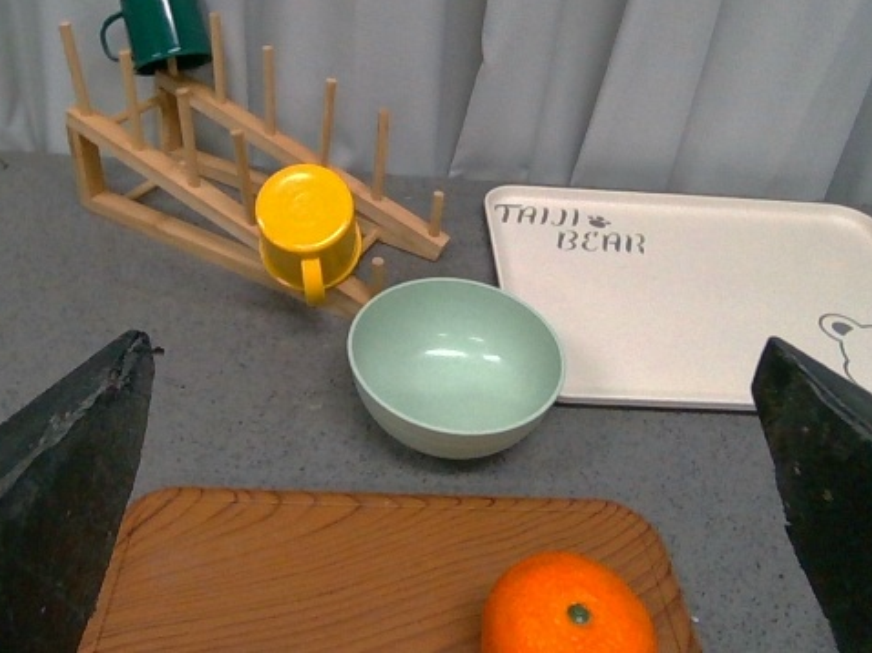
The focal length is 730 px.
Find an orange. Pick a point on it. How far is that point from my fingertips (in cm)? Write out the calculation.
Where the fingertips would meet: at (453, 358), depth ≈ 10.2 cm
Orange: at (557, 602), depth ≈ 30.3 cm
Ahead = object depth - fingertip depth = 30.3 - 10.2 = 20.1 cm
Right of the fingertips ≈ 6.4 cm
Down from the fingertips ≈ 13.9 cm
Total distance = √(ahead² + right² + down²) = √(20.1² + 6.4² + 13.9²) = 25.3 cm
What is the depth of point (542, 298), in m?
0.595
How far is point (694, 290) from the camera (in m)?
0.619
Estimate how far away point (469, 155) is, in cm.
73.9
